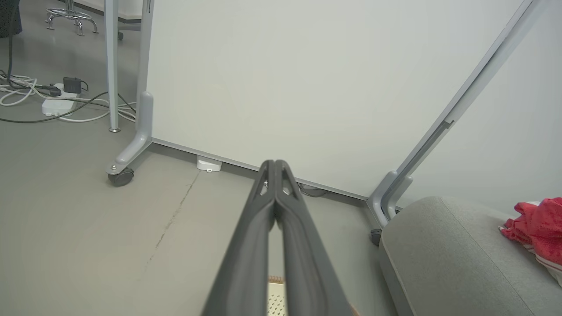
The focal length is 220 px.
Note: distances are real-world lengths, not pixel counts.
> what is distance between the spot at <61, 60> and the spot at <398, 49>
No need to be exact. Reply in plain English.
A straight line from the spot at <61, 60> to the spot at <398, 49> would be 177cm long.
> Depth of the spot at <176, 247> from the viewer? No need to be exact. Reply in plain English.
The spot at <176, 247> sits 56cm from the camera.
> Which sits further from the lens, the spot at <427, 263> or the spot at <55, 123>? Reply in plain English.
Comparing the spot at <427, 263> and the spot at <55, 123>, the more distant object is the spot at <55, 123>.
> How far is the spot at <488, 97> located from the spot at <348, 181>? No need to be exact. Reply in plain English.
In the real scene, the spot at <488, 97> and the spot at <348, 181> are separated by 56cm, point to point.
> Is the spot at <61, 60> more than 48cm from where the picture was taken?
Yes.
